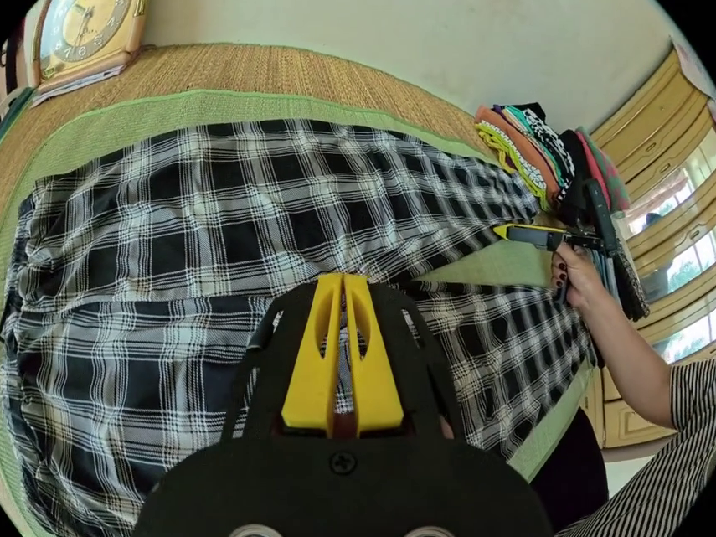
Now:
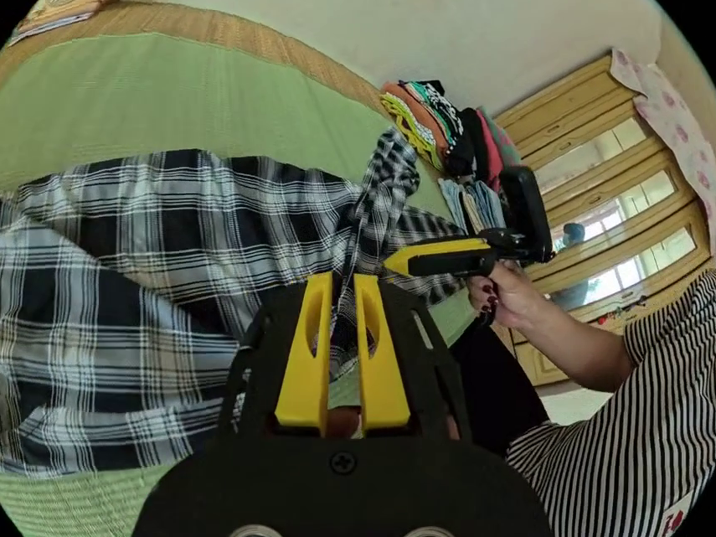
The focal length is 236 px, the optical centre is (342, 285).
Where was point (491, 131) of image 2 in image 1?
[595, 157]
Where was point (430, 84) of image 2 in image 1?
[530, 108]
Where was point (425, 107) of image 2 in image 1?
[529, 139]
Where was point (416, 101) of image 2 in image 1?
[518, 132]
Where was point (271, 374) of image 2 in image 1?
on the gripper
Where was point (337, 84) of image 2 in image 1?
[431, 122]
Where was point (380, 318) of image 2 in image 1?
moved
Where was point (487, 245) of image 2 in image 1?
moved
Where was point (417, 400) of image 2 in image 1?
on the gripper
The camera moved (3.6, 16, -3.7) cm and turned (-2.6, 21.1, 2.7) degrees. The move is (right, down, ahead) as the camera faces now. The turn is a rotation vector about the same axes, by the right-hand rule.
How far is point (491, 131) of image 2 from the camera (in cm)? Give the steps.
In image 1: (595, 157)
Lens distortion: too large to triangulate
Estimated depth: about 88.6 cm
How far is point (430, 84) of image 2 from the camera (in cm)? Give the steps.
In image 1: (530, 108)
Lens distortion: too large to triangulate
Estimated depth: about 70.3 cm
